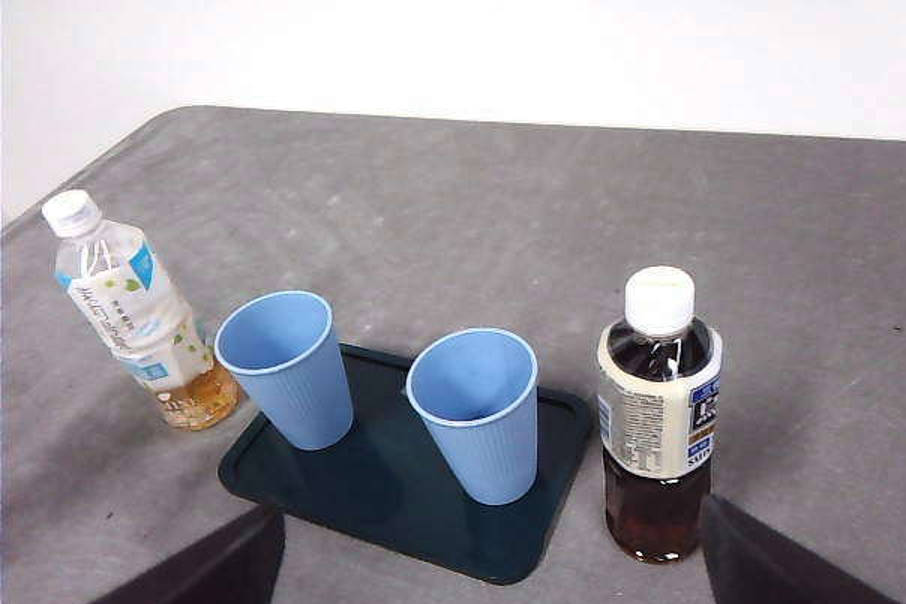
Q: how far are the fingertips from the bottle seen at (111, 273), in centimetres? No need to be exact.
Distance from the fingertips to the bottle seen at (111, 273): 41 cm.
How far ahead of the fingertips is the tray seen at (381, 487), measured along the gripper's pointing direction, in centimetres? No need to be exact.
Measured along the approach axis, the fingertips are short of the tray by 32 cm.
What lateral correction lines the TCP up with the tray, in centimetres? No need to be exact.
The TCP must translate sideways to align with the tray, by 8 cm left.
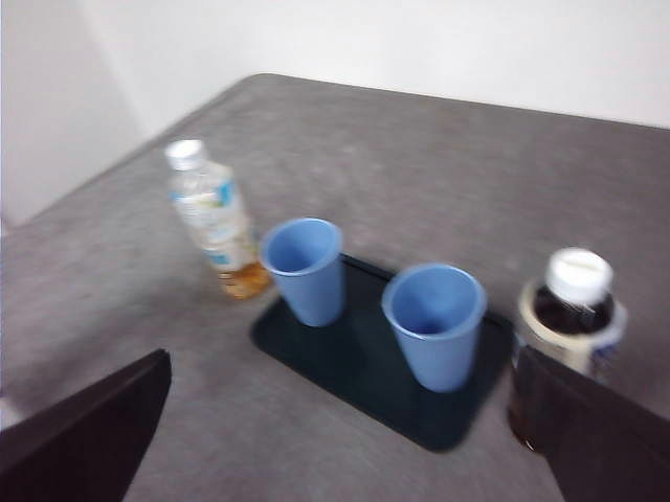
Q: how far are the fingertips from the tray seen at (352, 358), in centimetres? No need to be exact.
Distance from the fingertips to the tray: 38 cm.
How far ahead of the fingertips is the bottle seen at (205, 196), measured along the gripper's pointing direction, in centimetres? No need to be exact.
Measured along the approach axis, the fingertips are short of the bottle seen at (205, 196) by 36 cm.
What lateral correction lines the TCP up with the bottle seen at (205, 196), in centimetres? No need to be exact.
The TCP must translate sideways to align with the bottle seen at (205, 196), by 14 cm left.
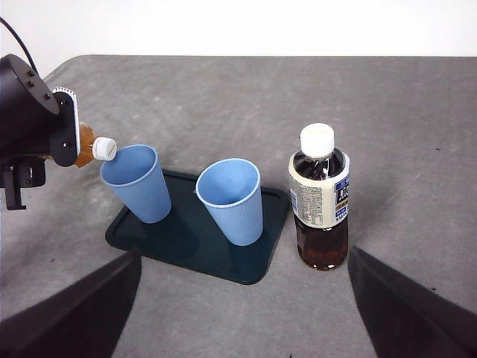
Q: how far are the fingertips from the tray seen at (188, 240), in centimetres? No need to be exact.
Distance from the fingertips to the tray: 38 cm.
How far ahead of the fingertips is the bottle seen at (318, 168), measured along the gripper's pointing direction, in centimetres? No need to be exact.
Measured along the approach axis, the fingertips are short of the bottle seen at (318, 168) by 19 cm.
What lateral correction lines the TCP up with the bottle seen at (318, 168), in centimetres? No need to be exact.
The TCP must translate sideways to align with the bottle seen at (318, 168), by 7 cm right.
